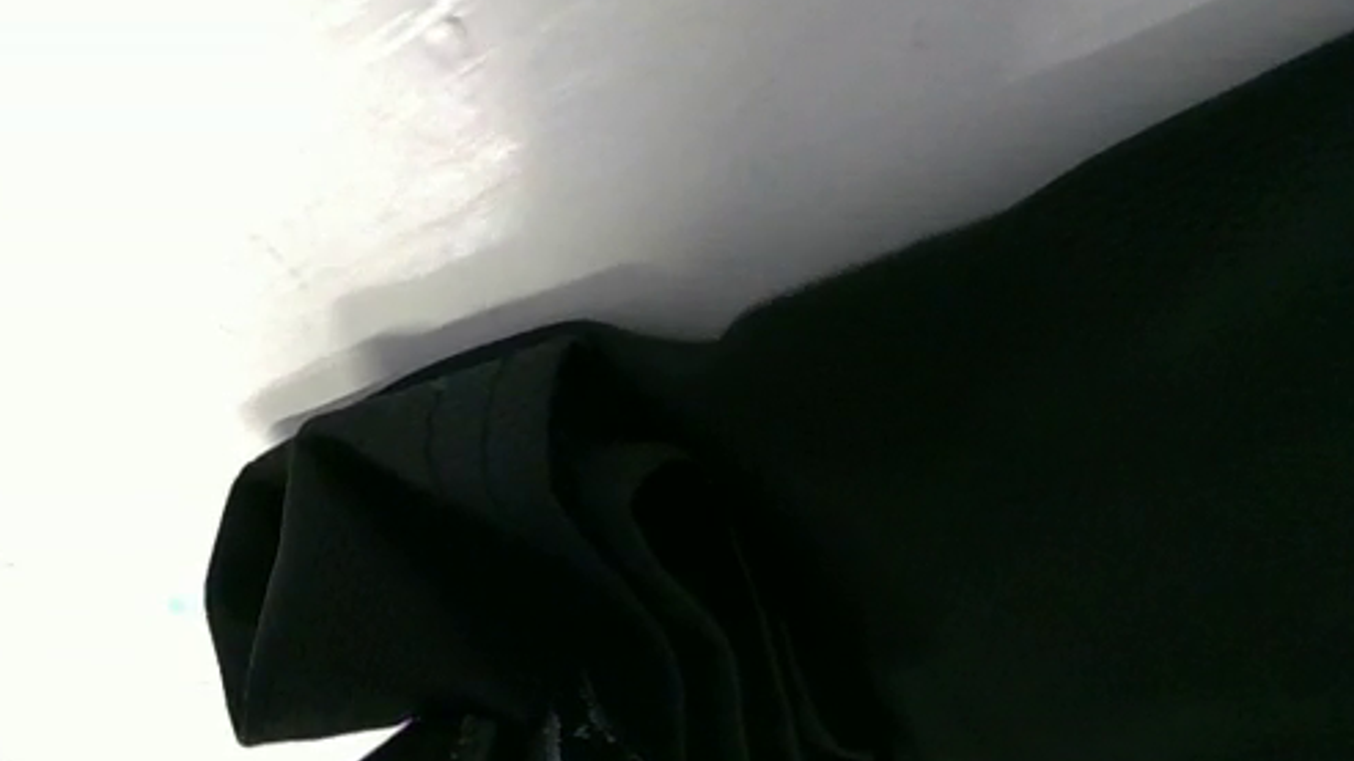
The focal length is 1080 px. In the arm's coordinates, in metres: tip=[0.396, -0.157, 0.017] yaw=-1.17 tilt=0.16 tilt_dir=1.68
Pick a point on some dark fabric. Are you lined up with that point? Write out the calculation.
Dark fabric: at (1034, 528)
Going straight down, the gripper lands at: (535, 626)
Error right in the image ~ 0.057 m
Error up in the image ~ 0.035 m
Image right, in the arm's axes = (cos(yaw), sin(yaw)) = (cos(-1.17), sin(-1.17)) = (0.390, -0.921)
Image up, in the arm's axes = (-sin(yaw), cos(yaw)) = (0.921, 0.390)
Move = error right * image right + error up * image up = 0.057 * (0.390, -0.921) + 0.035 * (0.921, 0.390) = (0.054, -0.039) m
Target = tip + move = (0.396, -0.157) + (0.054, -0.039) = (0.450, -0.196) m
Distance to move = sqrt(0.054**2 + (-0.039)**2) = 0.067 m
Lined up (within 0.02 m)? 0.067 >= 0.02, so no
